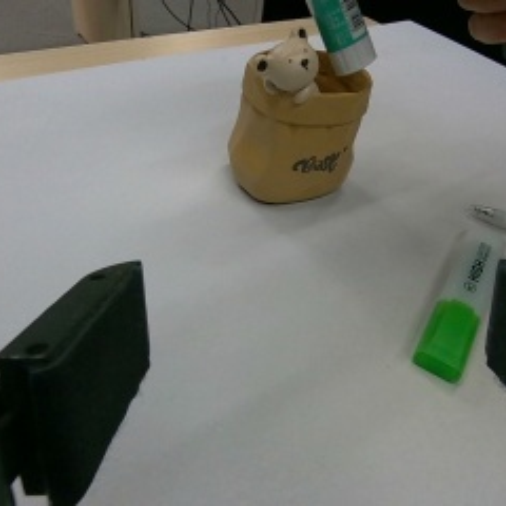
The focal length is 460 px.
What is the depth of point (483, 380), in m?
0.230
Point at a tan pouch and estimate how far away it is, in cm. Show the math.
Location: (289, 146)
Opposite edges: (239, 114), (352, 140)
Size in pixels = sqrt((352 - 239)^2 + (140 - 114)^2) = 116 px
Real size ≈ 7.2 cm
Depth = focal length * real size / size in pixels = 460 * 7.2 / 116 = 28.6 cm
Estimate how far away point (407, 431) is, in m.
0.205
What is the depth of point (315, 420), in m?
0.202
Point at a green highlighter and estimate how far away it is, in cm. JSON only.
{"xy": [464, 300], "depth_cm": 24.8}
